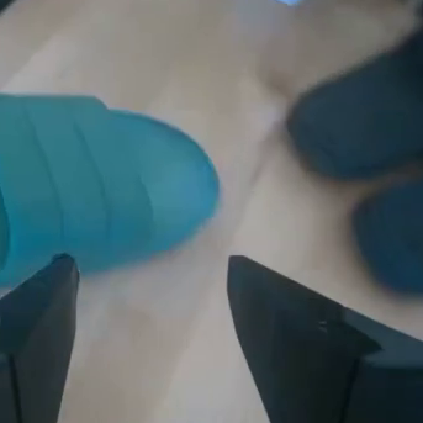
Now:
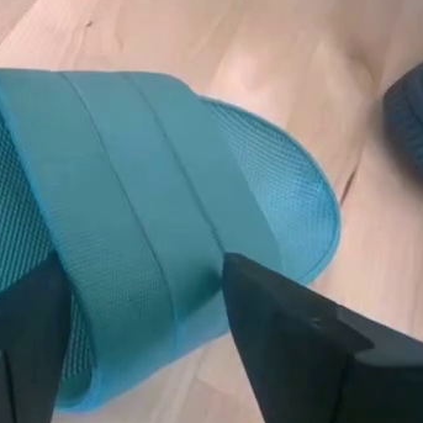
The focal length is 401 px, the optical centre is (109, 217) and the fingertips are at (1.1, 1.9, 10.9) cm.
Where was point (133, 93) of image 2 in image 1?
[66, 106]
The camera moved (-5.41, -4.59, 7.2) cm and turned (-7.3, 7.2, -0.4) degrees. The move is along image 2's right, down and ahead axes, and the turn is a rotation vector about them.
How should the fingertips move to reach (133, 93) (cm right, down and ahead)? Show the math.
In image 1: (66, 106)
Lens distortion: small
Corrected for the turn = (66, 106) rotated by (7.3, -7.2, 0.4) degrees = (12, 45)
Parallax in x = 12 - 133 = -121 px
Pixels from centre = 12 - 109 = -97 px
Depth = (focal length * move right - pixels from centre * move ahead) / parallax = (401 * (-5.41) - (-97) * 7.2) / (-121) = (-2169.41 - (-698.4)) / (-121) = -1471.01 / (-121) = 12.2 cm
Right of the camera = (x - centre x) * depth / focal length = (133 - 109) * 12.2 / 401 = 0.7 cm
Down from the camera = (y - centre y) * depth / focal length = (93 - 217) * 12.2 / 401 = -3.8 cm
From the fingertips = (right, down, depth) - fingertips = (0.7, -3.8, 12.2) - (1.1, 1.9, 10.9) = (-0.4, -5.7, 1.3) cm
If I closed now, would that point be between the fingertips? no
